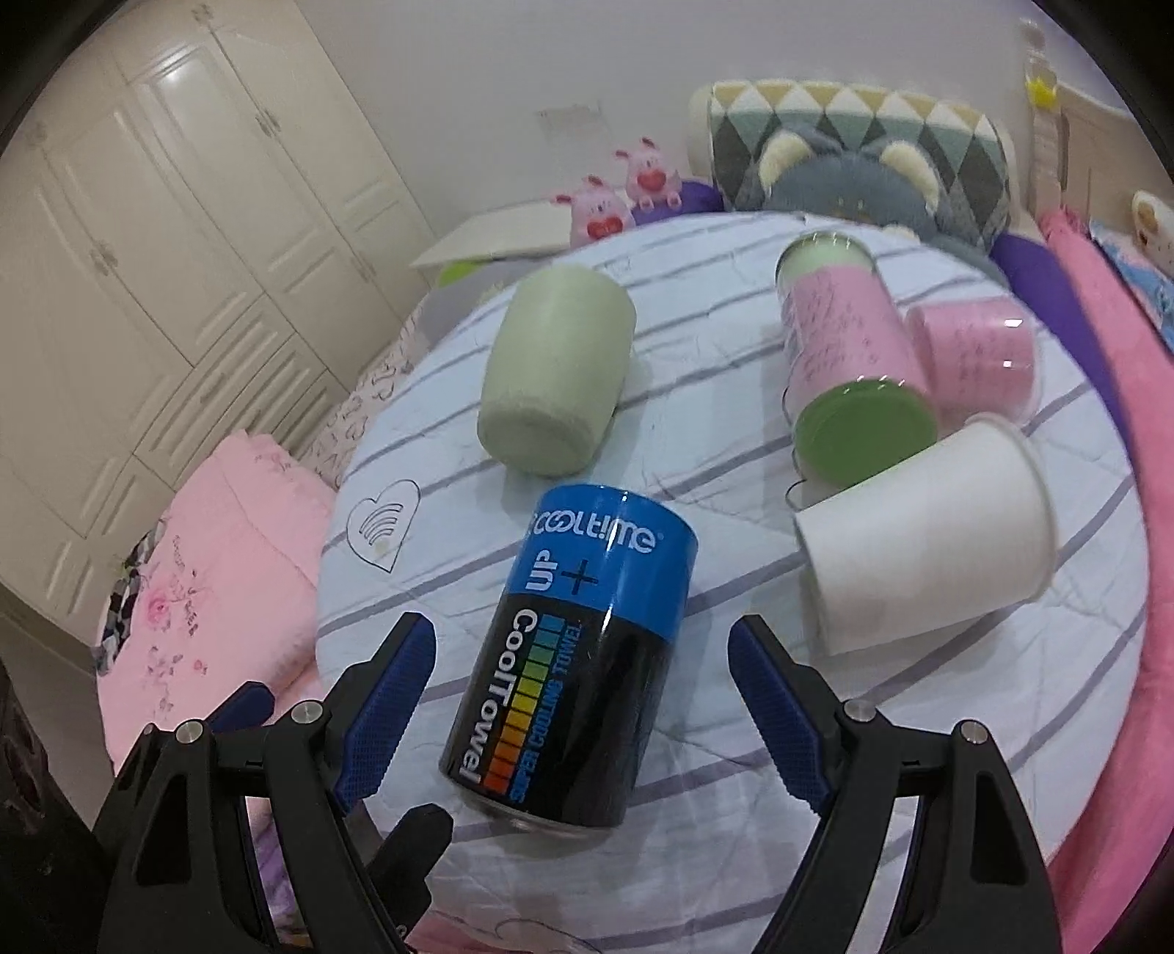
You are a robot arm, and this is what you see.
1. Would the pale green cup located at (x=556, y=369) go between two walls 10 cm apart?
yes
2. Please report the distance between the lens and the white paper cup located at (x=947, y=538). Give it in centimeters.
about 10.2 cm
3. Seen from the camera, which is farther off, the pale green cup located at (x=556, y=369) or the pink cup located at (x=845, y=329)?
the pale green cup
